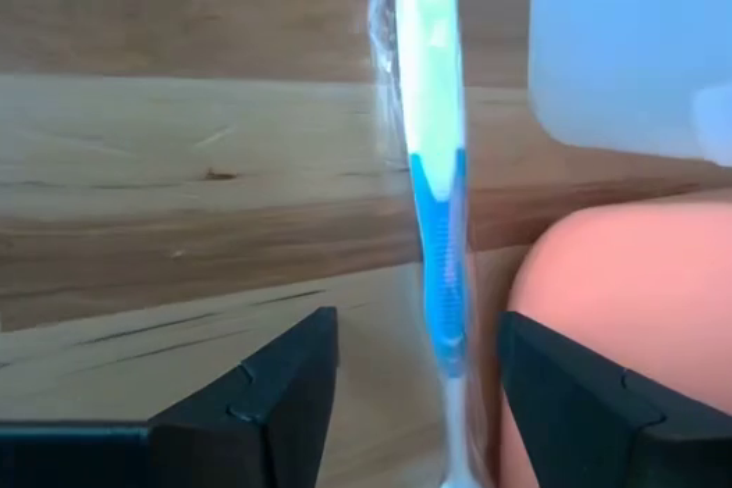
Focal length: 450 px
<question>Estimate the distance between the fingertips and the wrapped blue-and-white toothbrush at column 436, row 209.</question>
<answer>Close to 3.0 cm.</answer>
